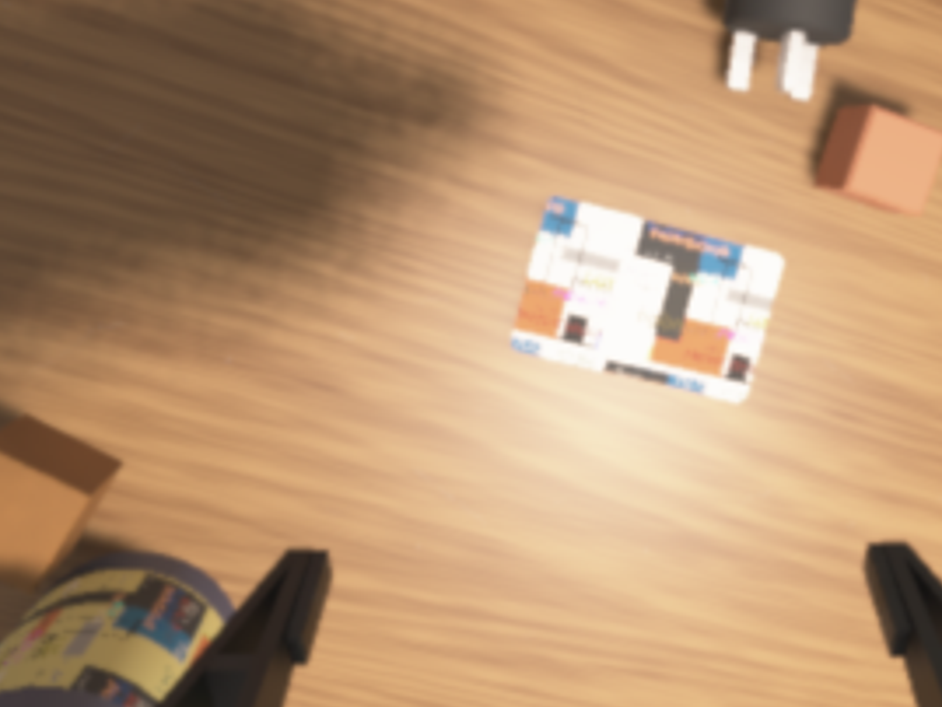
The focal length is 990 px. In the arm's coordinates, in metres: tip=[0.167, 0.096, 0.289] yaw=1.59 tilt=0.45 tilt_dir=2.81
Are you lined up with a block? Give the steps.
Block: at (880, 159)
Going straight down, the gripper lands at: (503, 323)
Gap right in the image ≈ 0.121 m
Gap up in the image ≈ 0.054 m
Image right, in the arm's axes = (cos(yaw), sin(yaw)) = (cos(1.59), sin(1.59)) = (-0.019, 1.000)
Image up, in the arm's axes = (-sin(yaw), cos(yaw)) = (-1.000, -0.019)
Move = gap right × image right + gap up × image up = 0.121 × (-0.019, 1.000) + 0.054 × (-1.000, -0.019) = (-0.056, 0.120) m
Goal = tip + move = (0.167, 0.096) + (-0.056, 0.120) = (0.111, 0.216) m
Length of the move = √((-0.056)² + 0.120²) = 0.132 m
Lined up (within 0.02 m)? 0.132 ≥ 0.02, so no
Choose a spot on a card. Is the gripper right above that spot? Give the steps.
Card: at (646, 299)
Going straight down, the gripper lands at: (503, 323)
Gap right in the image ≈ 0.049 m
Gap up in the image ≈ 0.007 m
Image right, in the arm's axes = (cos(yaw), sin(yaw)) = (cos(1.59), sin(1.59)) = (-0.019, 1.000)
Image up, in the arm's axes = (-sin(yaw), cos(yaw)) = (-1.000, -0.019)
Move = gap right × image right + gap up × image up = 0.049 × (-0.019, 1.000) + 0.007 × (-1.000, -0.019) = (-0.008, 0.049) m
Goal = tip + move = (0.167, 0.096) + (-0.008, 0.049) = (0.159, 0.145) m
Length of the move = √((-0.008)² + 0.049²) = 0.050 m
Lined up (within 0.02 m)? 0.050 ≥ 0.02, so no
